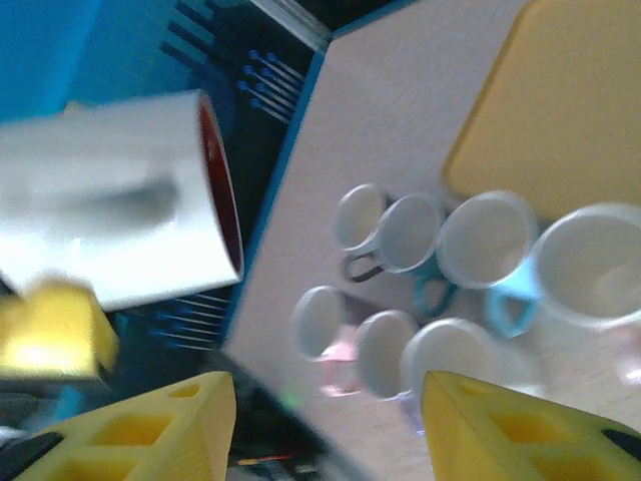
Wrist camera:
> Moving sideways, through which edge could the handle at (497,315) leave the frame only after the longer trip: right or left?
left
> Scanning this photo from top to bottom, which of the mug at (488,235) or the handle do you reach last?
the handle
